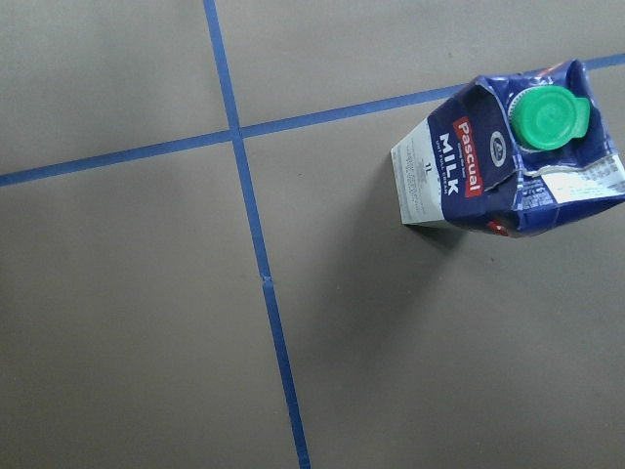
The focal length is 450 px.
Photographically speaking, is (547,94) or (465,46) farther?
(465,46)

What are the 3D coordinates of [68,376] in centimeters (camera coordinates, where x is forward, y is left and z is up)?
(40.0, 21.5, -12.3)

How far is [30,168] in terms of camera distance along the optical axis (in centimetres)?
39.6

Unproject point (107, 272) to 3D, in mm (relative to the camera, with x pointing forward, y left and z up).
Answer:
(400, 181, -31)

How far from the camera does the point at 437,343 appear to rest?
414mm

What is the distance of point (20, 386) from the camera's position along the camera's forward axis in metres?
0.40

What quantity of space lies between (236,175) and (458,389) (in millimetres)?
279

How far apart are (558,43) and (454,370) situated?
31.5 cm

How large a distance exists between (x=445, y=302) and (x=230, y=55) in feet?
0.96

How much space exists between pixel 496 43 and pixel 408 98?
0.10 m

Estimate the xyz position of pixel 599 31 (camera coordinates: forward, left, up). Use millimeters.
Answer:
(417, -264, 190)

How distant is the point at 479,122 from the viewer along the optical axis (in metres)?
0.24

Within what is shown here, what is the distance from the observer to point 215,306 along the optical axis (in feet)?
1.33

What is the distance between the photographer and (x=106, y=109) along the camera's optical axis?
15.69 inches

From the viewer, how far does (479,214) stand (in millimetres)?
252

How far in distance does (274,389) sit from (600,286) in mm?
314

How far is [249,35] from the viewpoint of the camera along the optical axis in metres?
0.40

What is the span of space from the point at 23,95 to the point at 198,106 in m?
0.15

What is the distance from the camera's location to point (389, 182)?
1.347ft

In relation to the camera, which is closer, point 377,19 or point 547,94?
point 547,94
